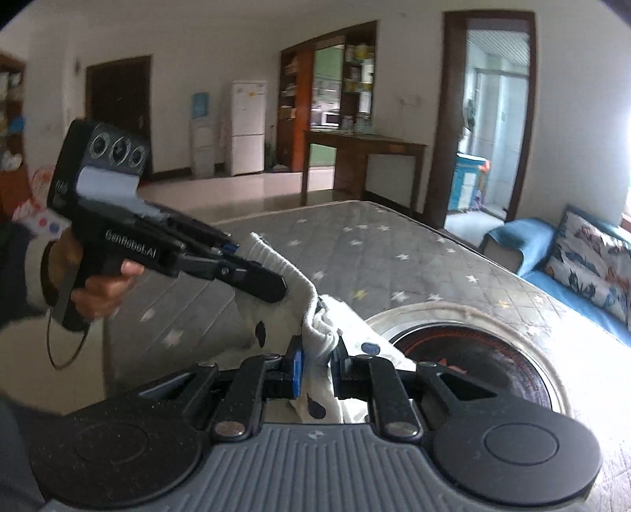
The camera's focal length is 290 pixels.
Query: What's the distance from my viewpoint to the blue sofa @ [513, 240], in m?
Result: 1.081m.
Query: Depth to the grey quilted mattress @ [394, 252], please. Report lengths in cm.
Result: 55.0cm.
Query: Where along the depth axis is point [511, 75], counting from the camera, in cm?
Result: 263.3cm.
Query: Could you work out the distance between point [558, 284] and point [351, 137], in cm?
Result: 170.4cm.
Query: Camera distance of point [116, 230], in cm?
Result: 12.9cm.
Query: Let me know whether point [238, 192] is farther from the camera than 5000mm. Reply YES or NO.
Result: NO.
